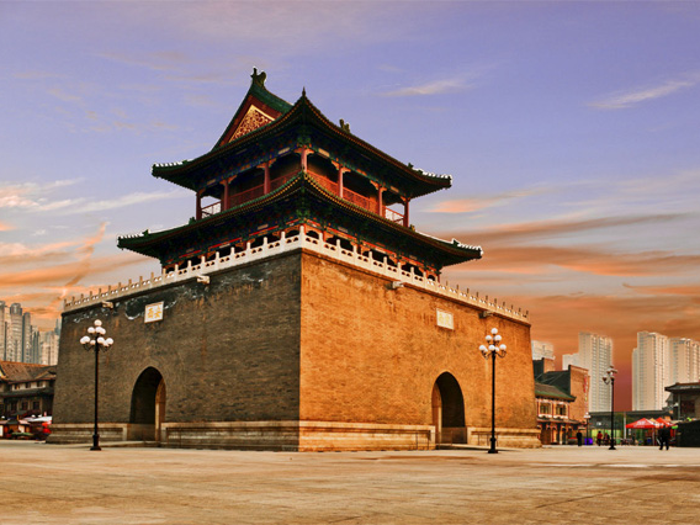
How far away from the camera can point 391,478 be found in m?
12.0

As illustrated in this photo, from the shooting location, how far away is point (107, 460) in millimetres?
18182

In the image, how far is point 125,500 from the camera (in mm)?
8450

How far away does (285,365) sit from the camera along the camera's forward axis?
2902cm

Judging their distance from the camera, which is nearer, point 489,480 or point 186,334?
point 489,480

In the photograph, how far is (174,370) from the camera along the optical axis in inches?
1354

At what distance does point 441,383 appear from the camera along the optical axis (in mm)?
39148

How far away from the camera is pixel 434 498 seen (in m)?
8.77

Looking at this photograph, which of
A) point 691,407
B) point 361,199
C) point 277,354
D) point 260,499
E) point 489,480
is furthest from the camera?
point 691,407

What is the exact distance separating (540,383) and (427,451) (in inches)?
1928

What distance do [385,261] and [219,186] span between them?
457 inches

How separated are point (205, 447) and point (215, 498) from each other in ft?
78.4

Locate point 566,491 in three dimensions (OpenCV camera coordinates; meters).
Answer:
(2.92, 3.08, 9.74)

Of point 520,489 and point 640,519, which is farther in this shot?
point 520,489

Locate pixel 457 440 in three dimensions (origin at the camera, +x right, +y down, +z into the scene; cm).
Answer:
(573, 946, 3837)

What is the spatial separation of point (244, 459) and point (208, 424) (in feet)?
39.9

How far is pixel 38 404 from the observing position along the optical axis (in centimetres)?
7230

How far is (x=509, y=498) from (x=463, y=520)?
2176mm

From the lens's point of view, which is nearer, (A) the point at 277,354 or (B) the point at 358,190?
(A) the point at 277,354

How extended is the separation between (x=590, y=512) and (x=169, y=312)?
30.1 meters

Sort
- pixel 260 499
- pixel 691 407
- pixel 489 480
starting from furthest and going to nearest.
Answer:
1. pixel 691 407
2. pixel 489 480
3. pixel 260 499

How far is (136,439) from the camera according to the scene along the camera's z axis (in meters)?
36.6

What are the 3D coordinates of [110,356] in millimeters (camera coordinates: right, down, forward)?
(-12925, 5082, 38960)
